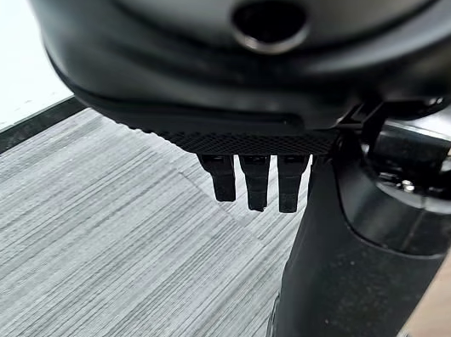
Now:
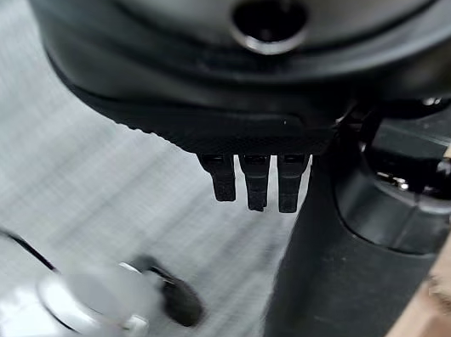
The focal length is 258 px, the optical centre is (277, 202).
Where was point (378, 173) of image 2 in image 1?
on the gripper
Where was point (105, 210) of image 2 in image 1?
[143, 329]
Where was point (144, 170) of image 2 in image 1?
[183, 283]
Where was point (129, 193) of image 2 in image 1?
[168, 309]
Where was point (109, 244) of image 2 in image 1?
out of view
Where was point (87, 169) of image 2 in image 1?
[131, 286]
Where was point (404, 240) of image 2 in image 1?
on the gripper
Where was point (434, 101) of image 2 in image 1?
on the gripper
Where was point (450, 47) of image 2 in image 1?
on the gripper
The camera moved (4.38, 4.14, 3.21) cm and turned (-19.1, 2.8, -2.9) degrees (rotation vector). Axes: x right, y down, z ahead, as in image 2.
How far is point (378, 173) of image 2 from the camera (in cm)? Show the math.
Same point in image 1: it moves with the camera, so can't triangulate
Depth by eye: about 6.4 cm
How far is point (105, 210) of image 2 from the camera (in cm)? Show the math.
Same point in image 1: (143, 329)
Lens distortion: small
Corrected for the turn = (143, 329) rotated by (19.1, -2.8, 2.9) degrees = (136, 230)
Shift in x = 136 - 105 = 31 px
Pixels from centre = 136 - 277 = -141 px
Depth = (focal length * move right - pixels from centre * move ahead) / shift = (258 * 4.38 - (-141) * 3.21) / 31 = (1130.04 - (-452.61)) / 31 = 1582.65 / 31 = 51.1 cm
